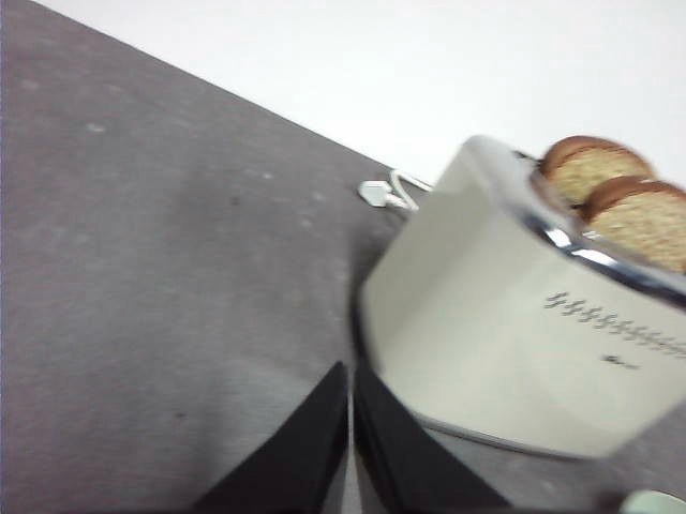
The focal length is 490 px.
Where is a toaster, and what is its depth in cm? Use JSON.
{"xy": [504, 332], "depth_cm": 30.2}
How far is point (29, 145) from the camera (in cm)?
40.5
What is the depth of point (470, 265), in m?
0.30
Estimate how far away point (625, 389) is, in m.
0.35
